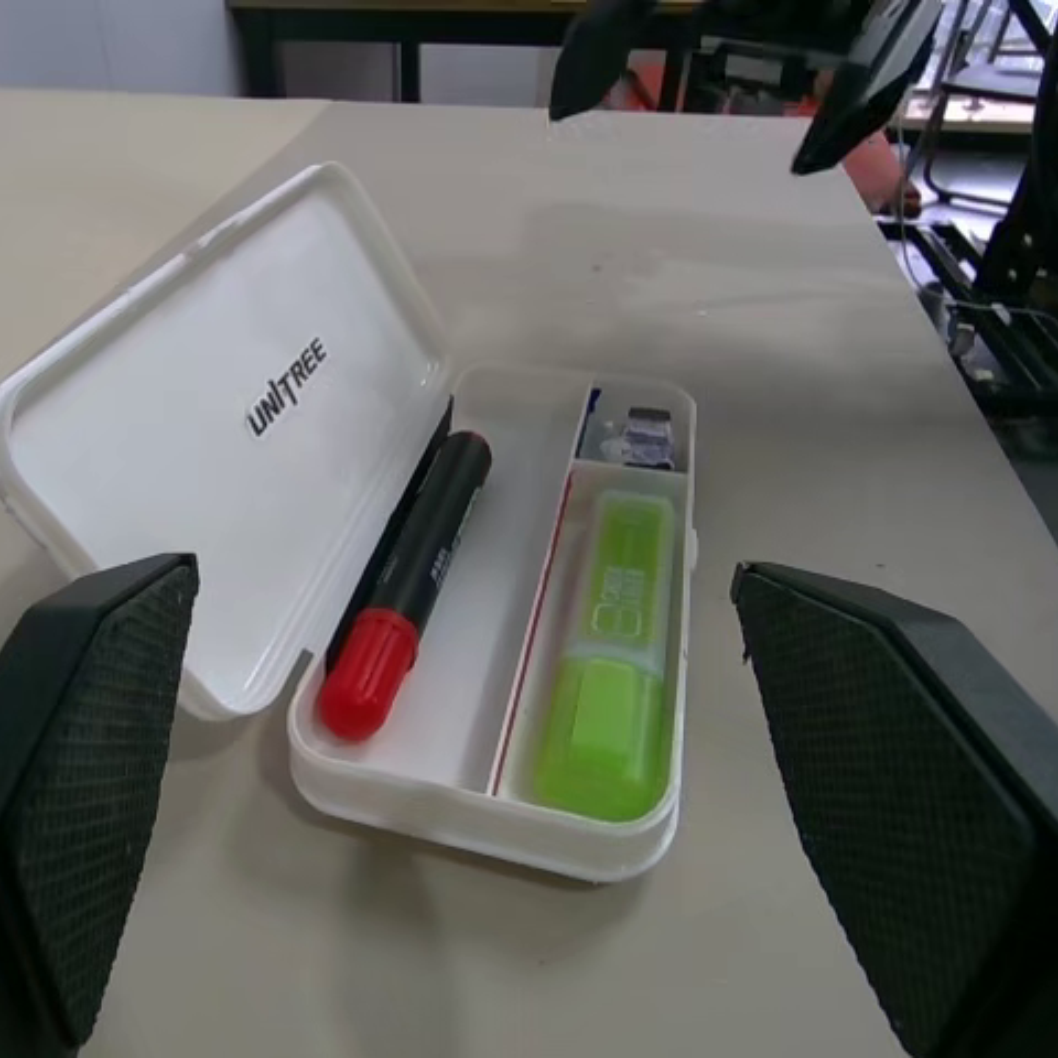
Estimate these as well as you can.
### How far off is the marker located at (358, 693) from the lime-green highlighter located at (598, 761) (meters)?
0.056

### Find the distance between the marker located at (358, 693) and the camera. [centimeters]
19.9

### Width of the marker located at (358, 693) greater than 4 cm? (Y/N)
N

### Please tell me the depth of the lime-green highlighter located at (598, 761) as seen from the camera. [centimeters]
17.8

